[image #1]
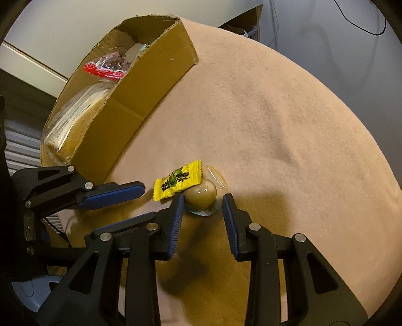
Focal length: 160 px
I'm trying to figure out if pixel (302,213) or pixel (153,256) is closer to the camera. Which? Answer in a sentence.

Comparing pixel (302,213) with pixel (153,256), the nearer to the camera is pixel (153,256).

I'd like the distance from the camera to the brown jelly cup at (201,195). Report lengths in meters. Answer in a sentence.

Along the camera's viewing axis, the brown jelly cup at (201,195) is 0.114 metres out.

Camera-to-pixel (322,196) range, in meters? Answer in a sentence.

Pixel (322,196) lies at roughly 0.099 metres from the camera.

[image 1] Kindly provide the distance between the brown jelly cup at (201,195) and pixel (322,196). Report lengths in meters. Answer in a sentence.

Going straight from the brown jelly cup at (201,195) to pixel (322,196) covers 0.103 metres.

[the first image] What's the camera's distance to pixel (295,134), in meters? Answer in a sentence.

The depth of pixel (295,134) is 0.114 metres.

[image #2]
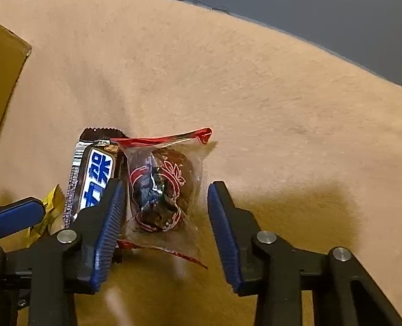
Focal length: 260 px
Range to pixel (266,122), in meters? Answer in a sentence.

From where the picture was taken, pixel (266,122) is about 0.143 metres away.

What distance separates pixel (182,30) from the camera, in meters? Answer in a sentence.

The distance from the camera to pixel (182,30) is 0.152 metres.

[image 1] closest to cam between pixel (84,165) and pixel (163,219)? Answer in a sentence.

Looking at pixel (84,165) and pixel (163,219), what sits nearer the lens is pixel (163,219).

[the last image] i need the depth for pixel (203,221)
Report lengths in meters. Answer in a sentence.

From the lens, pixel (203,221) is about 0.147 metres away.

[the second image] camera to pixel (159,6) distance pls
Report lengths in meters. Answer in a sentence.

From the lens, pixel (159,6) is about 0.156 metres away.

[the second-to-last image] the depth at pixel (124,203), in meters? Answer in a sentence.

Seen from the camera, pixel (124,203) lies at a depth of 0.151 metres.

